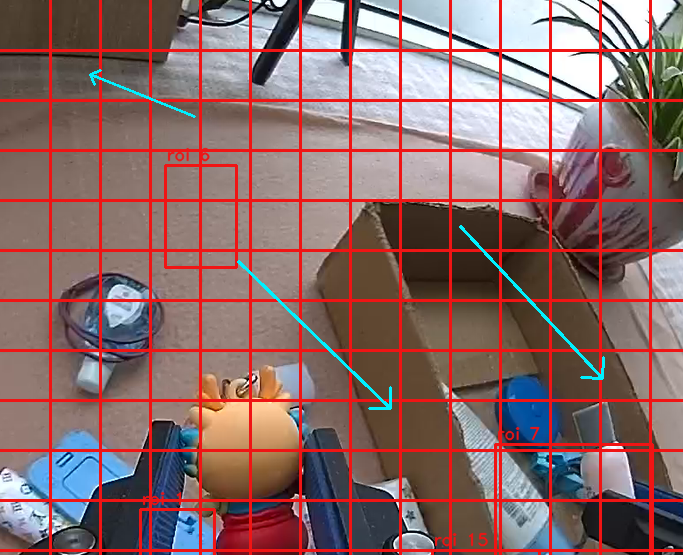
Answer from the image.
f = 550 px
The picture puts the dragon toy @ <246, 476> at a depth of 11.0 cm.
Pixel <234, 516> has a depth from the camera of 11.0 cm.
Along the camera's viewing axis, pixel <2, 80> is 29.4 cm out.
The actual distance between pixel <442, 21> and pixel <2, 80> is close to 57.5 cm.
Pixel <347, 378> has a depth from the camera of 28.9 cm.
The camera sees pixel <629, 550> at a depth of 15.9 cm.
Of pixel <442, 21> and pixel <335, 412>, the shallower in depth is pixel <335, 412>.
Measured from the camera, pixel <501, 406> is 32.2 cm away.
